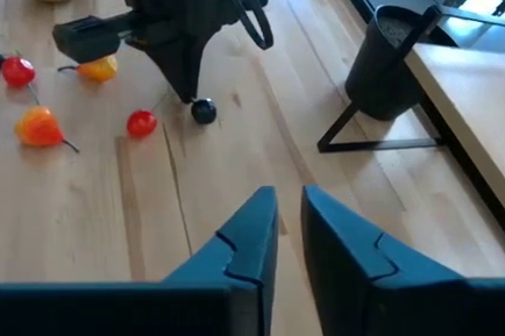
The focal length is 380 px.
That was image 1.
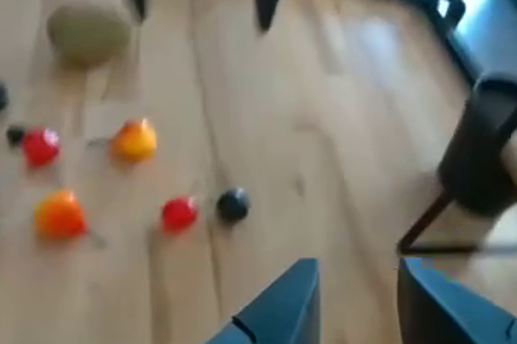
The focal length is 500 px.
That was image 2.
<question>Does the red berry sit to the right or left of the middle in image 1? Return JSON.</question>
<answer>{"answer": "left"}</answer>
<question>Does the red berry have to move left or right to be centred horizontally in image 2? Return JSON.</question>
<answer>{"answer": "right"}</answer>
